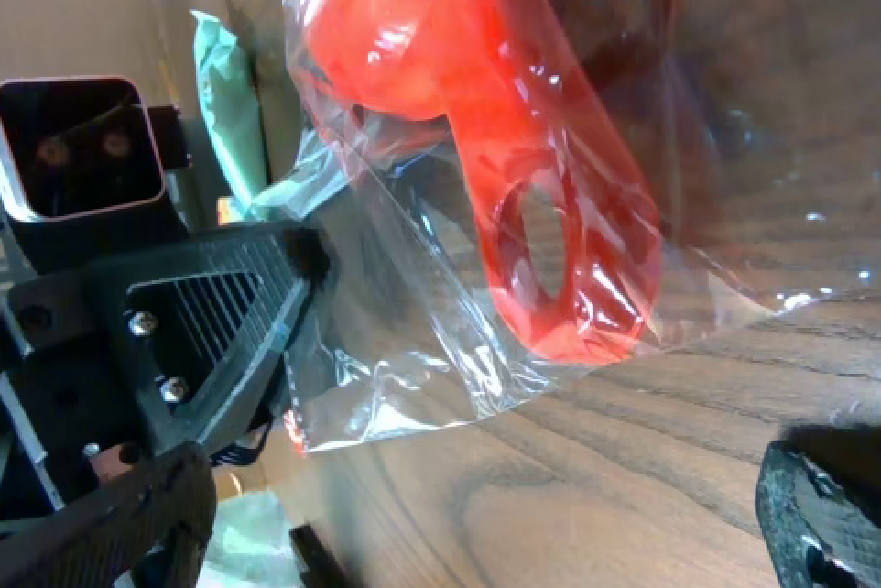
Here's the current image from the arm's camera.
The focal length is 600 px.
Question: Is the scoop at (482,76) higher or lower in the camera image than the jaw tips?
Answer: higher

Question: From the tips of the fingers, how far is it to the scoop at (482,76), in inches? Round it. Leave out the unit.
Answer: 3

